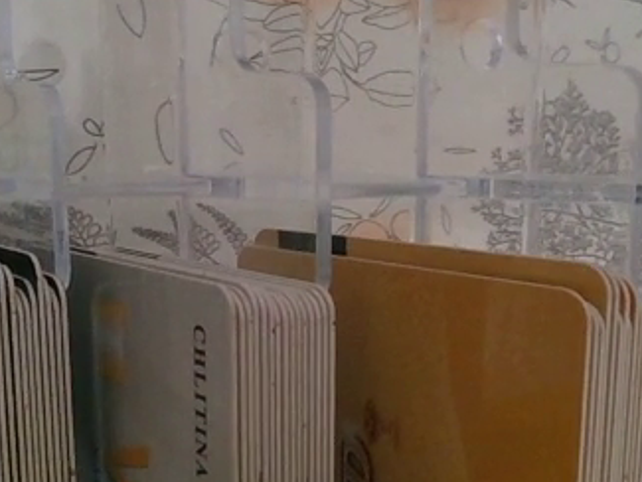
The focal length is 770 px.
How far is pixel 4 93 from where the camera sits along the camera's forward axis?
0.14m

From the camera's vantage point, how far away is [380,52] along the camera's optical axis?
180mm

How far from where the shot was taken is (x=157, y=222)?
155 millimetres

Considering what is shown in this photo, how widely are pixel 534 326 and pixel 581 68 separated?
15.1 centimetres

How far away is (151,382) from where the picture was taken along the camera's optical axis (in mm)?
93

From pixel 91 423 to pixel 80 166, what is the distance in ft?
0.19

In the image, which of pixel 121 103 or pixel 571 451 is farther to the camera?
pixel 121 103

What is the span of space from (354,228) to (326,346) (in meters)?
0.10

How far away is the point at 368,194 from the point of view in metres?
0.18

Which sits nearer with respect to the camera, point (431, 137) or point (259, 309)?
point (259, 309)

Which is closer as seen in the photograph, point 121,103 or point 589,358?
point 589,358

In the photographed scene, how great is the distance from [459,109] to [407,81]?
0.67 inches

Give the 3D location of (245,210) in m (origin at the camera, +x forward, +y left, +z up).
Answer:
(0.166, 0.016, 0.006)

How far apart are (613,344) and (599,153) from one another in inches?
6.05

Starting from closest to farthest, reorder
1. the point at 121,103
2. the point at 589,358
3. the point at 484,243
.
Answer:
1. the point at 589,358
2. the point at 121,103
3. the point at 484,243

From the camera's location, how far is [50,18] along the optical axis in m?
0.14

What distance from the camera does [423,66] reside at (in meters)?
0.19

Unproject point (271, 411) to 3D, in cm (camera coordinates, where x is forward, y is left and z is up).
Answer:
(8.4, 0.6, -1.9)

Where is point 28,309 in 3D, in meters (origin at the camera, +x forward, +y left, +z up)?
(0.088, 0.034, -0.008)

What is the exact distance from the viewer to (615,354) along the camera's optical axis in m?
0.08

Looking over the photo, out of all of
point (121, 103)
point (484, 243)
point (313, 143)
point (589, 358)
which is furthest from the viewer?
point (484, 243)

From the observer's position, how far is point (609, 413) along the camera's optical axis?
0.08m
